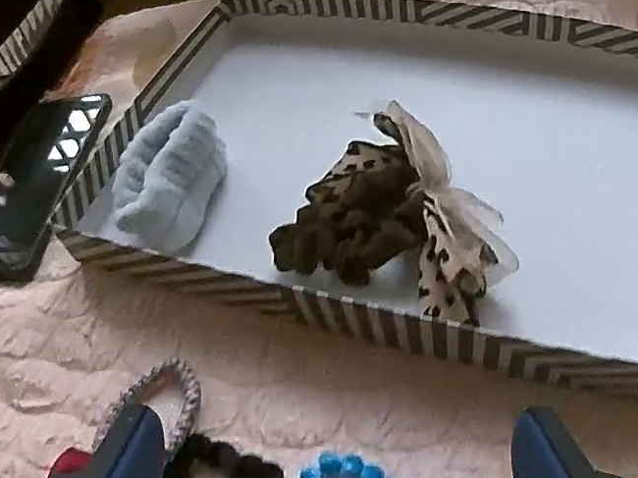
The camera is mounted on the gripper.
Hit the pale blue scrunchie at (172, 178) from its left side, as seen in the image: would it move toward the picture's middle?
yes
Would the claim 'the pale blue scrunchie at (172, 178) sits to the left of the black phone at (34, 187) from the camera's view' be accurate?
no
